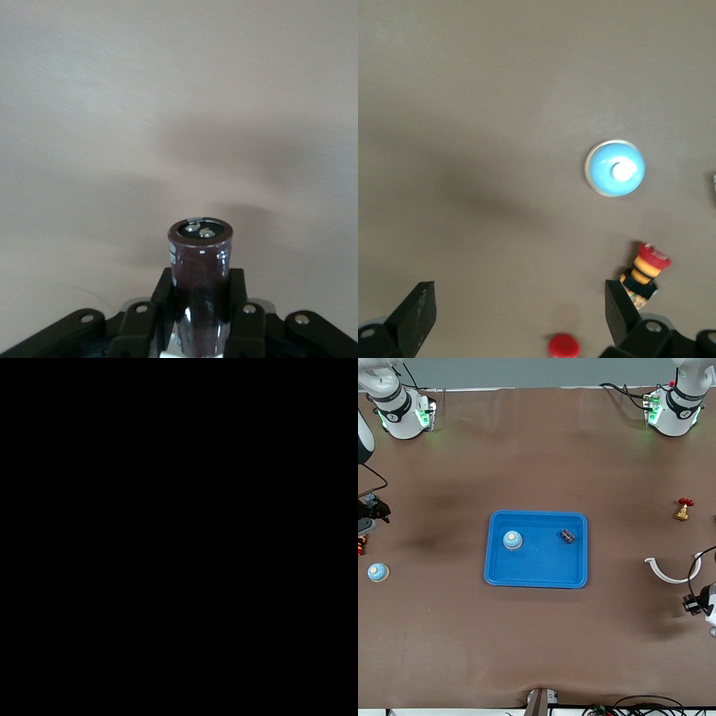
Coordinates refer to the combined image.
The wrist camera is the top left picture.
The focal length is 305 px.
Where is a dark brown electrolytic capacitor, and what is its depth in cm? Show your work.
Pixel: (200, 265)
Opposite edges: (175, 288), (228, 288)
Size in the image = 228 − 175 = 53 px
Actual size ≈ 2.4 cm
Distance = focal length × actual size ÷ size in the image = 305 × 2.4 ÷ 53 = 13.8 cm
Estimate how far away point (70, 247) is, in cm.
21.0
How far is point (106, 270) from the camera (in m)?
0.21
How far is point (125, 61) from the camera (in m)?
0.19
